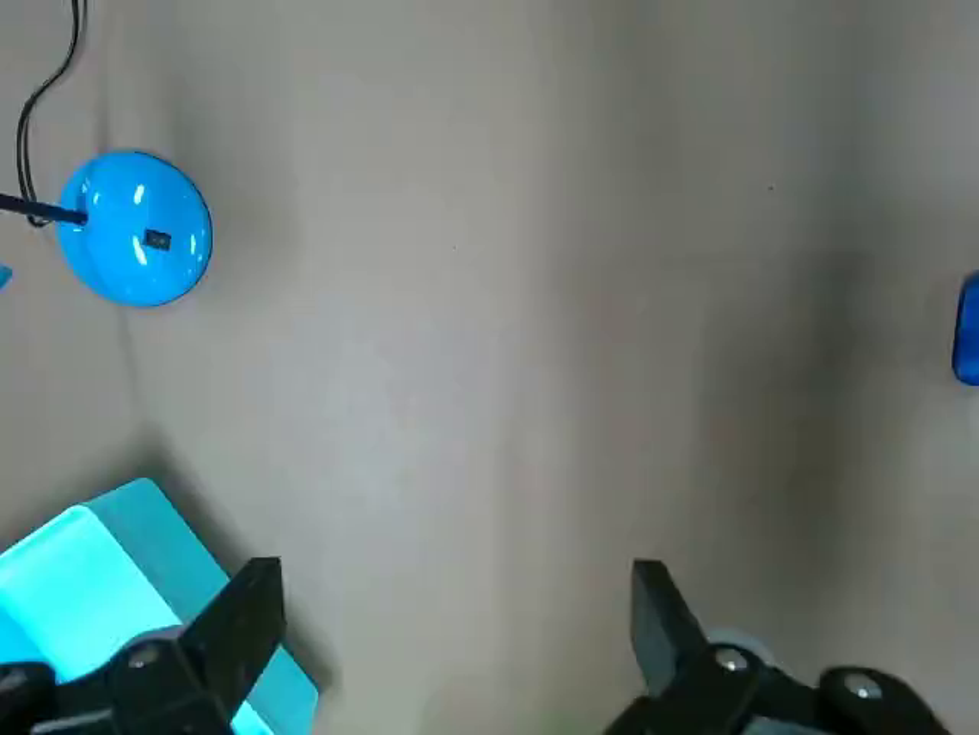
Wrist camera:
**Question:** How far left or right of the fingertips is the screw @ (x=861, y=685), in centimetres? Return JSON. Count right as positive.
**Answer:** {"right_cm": 6.5}

